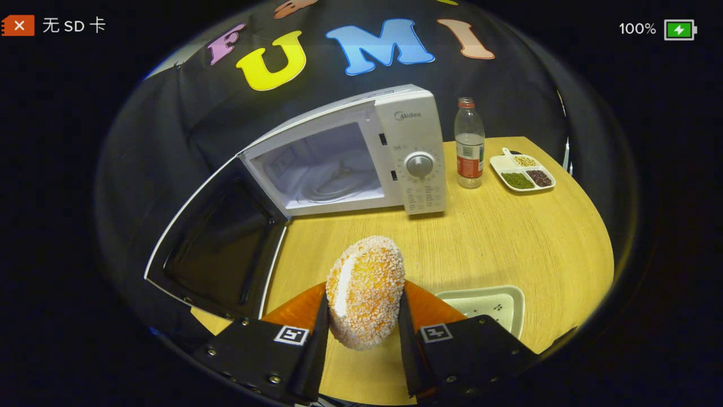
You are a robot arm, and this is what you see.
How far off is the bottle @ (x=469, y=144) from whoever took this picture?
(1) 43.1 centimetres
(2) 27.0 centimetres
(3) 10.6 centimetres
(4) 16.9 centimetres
(2)
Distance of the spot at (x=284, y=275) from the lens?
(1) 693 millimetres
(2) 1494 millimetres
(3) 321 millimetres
(3)
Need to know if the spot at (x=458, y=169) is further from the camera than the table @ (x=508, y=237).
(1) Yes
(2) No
(1)
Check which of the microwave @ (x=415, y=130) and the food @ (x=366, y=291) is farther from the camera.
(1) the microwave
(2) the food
(1)
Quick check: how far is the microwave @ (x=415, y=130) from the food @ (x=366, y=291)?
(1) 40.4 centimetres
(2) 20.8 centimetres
(2)
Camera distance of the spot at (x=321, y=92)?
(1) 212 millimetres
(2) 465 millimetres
(2)
